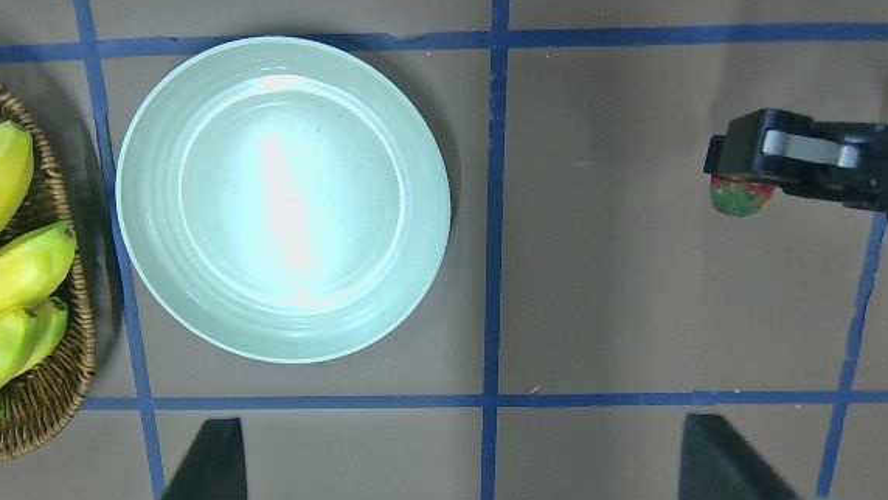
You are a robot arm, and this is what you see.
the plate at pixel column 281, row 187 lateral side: left
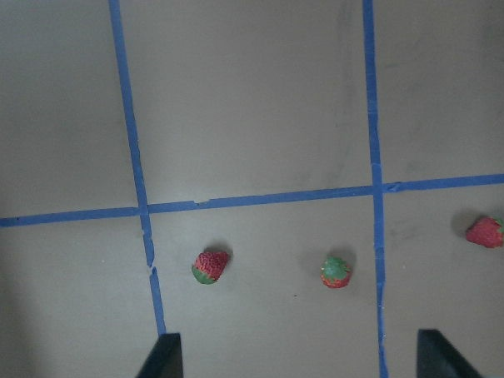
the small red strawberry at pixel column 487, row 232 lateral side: right
